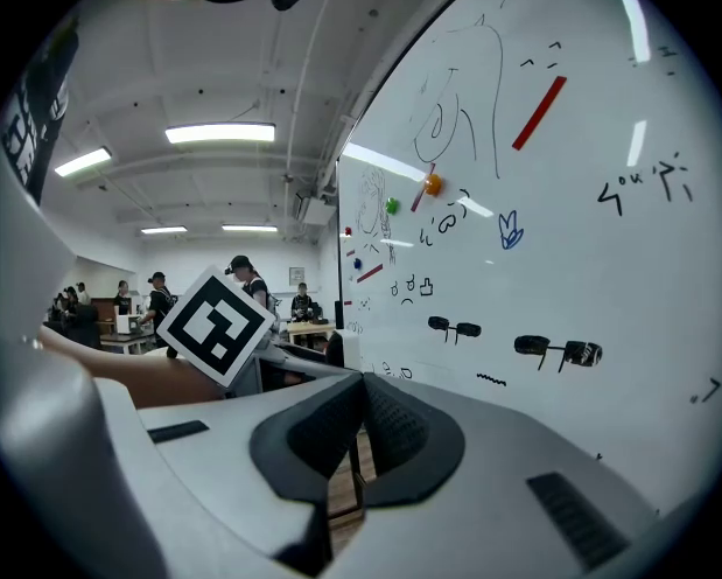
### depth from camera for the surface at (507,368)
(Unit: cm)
The camera sees the surface at (507,368) at a depth of 13.9 centimeters.

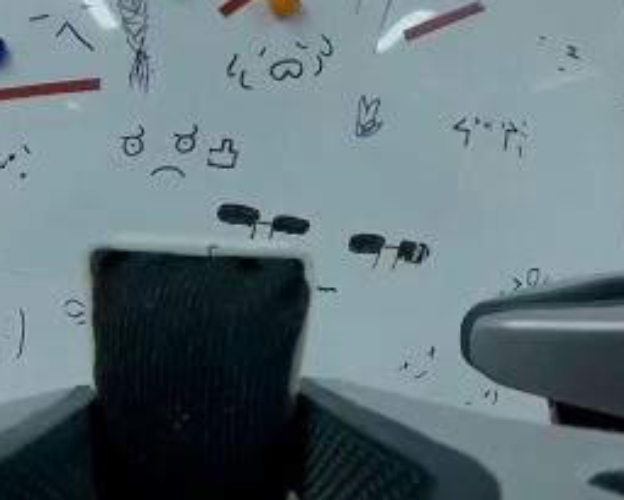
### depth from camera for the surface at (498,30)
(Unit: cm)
The camera sees the surface at (498,30) at a depth of 34.8 centimeters.

